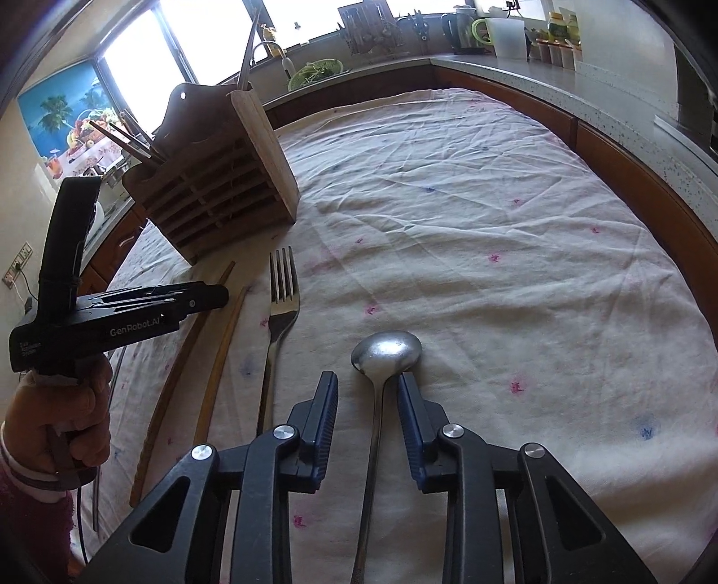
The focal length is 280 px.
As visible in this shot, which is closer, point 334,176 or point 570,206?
point 570,206

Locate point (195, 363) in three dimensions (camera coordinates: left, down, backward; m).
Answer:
(0.128, 0.042, -0.178)

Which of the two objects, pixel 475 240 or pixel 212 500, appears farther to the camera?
pixel 475 240

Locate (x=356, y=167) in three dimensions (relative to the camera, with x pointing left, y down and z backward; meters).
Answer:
(0.009, -0.157, -0.282)

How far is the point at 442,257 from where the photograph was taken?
0.550 ft

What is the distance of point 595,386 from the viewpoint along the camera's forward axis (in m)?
0.094

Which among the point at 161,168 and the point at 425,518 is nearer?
the point at 425,518

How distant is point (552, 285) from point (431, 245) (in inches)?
3.26

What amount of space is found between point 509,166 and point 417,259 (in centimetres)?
14.7

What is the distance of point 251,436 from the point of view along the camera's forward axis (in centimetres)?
13.3

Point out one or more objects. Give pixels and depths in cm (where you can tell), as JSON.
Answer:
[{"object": "fork", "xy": [282, 305], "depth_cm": 18.5}, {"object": "metal spoon", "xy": [387, 350], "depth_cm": 13.5}, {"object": "kettle", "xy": [455, 29]}]

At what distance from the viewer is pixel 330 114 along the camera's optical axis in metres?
0.425

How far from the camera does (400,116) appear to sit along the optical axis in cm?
36.6

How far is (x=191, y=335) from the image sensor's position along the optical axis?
0.195m

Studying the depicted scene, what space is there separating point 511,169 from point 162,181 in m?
0.326

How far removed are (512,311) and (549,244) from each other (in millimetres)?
62

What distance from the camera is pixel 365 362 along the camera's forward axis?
5.31 inches

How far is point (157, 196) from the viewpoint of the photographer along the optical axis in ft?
0.650
